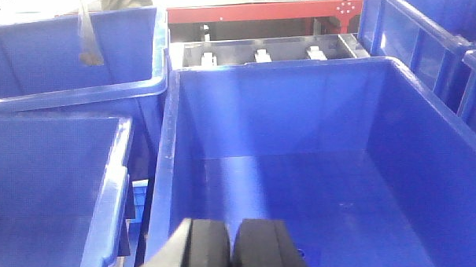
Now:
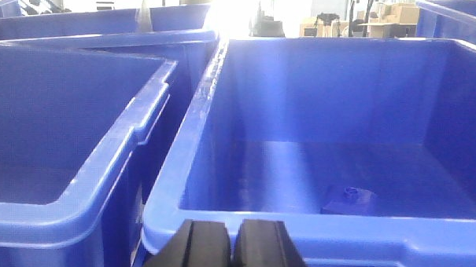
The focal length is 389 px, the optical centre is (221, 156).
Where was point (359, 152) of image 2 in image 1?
[309, 164]
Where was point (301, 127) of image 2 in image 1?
[256, 143]
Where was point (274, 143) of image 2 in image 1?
[232, 159]
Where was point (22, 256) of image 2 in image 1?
out of view
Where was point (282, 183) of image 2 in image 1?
[242, 210]
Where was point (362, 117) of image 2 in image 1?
[310, 130]
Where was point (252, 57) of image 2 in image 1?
[203, 87]
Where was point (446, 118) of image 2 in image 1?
[384, 133]
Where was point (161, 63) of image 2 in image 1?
[116, 121]
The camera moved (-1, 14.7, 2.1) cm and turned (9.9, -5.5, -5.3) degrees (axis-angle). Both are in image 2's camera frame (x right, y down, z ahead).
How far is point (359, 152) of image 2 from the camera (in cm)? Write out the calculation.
Same point in image 1: (309, 164)
Lens distortion: small
Without the rotation = (309, 164) rotated by (-9.9, 5.5, 5.3) degrees = (347, 244)
Shift in y = 244 - 152 = 92 px
Pixels from centre = 244 - 156 = 88 px
Depth = (focal length × move down - pixels from centre × move ahead) / shift = (389 × 14.7 - 88 × 2.1) / 92 = (5718.3 - 184.8) / 92 = 5533.5 / 92 = 60.1 cm
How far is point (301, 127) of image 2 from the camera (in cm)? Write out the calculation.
Same point in image 1: (256, 143)
Lens distortion: small
Without the rotation = (256, 143) rotated by (-9.9, 5.5, 5.3) degrees = (293, 216)
Shift in y = 216 - 127 = 89 px
Pixels from centre = 216 - 156 = 60 px
Depth = (focal length × move down - pixels from centre × move ahead) / shift = (389 × 14.7 - 60 × 2.1) / 89 = (5718.3 - 126) / 89 = 5592.3 / 89 = 62.8 cm
